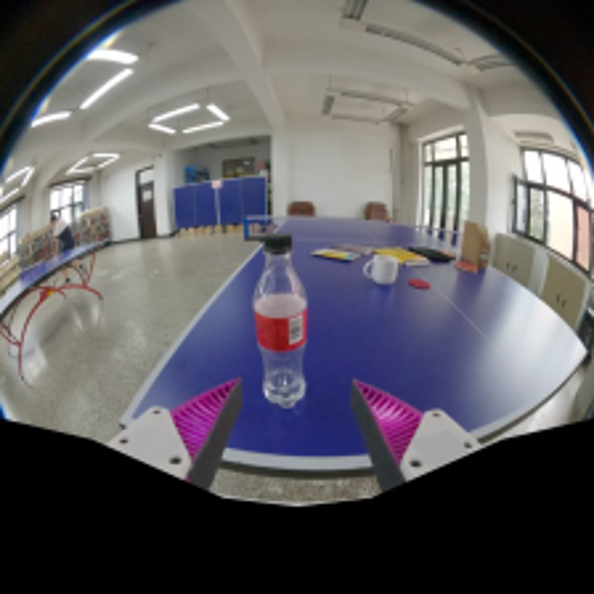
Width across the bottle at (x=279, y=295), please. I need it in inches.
2.2in.
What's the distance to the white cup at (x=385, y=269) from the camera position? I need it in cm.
73.3cm.
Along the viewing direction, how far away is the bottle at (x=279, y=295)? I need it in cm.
24.6cm.
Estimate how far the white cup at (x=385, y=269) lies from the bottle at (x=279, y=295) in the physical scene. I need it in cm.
58.6cm.
